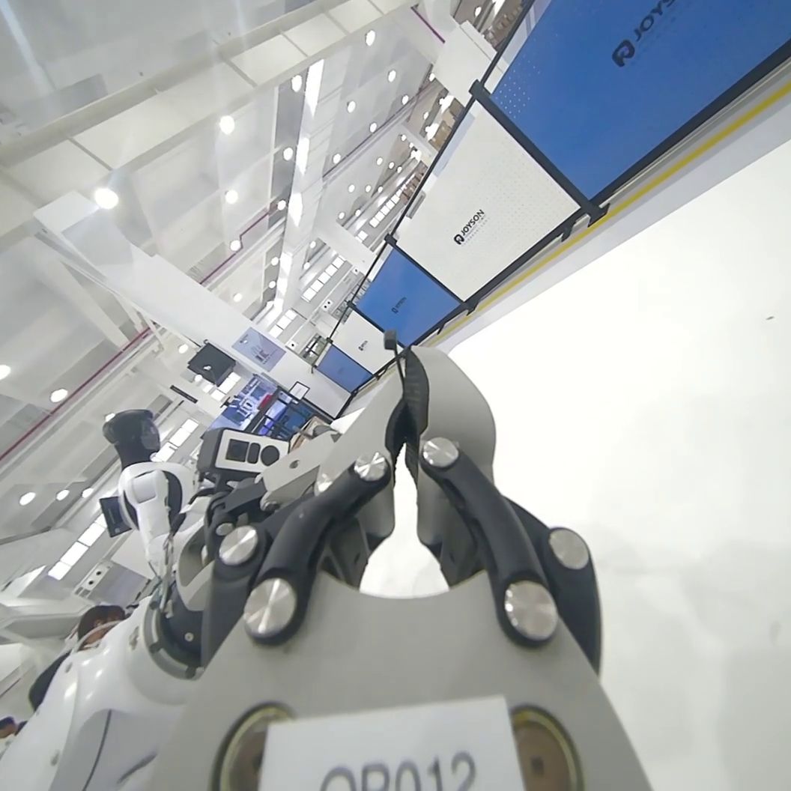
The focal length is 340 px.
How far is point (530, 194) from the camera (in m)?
2.31
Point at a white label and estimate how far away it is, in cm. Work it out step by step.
Location: (458, 745)
Edge pixels: (265, 744), (514, 744)
Apparent size = 514 - 265 = 249 px
Physical size ~ 3.3 cm
Distance from the camera = focal length * physical size / apparent size = 340 * 3.3 / 249 = 4.5 cm
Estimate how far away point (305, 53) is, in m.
4.86
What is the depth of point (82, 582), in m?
5.65
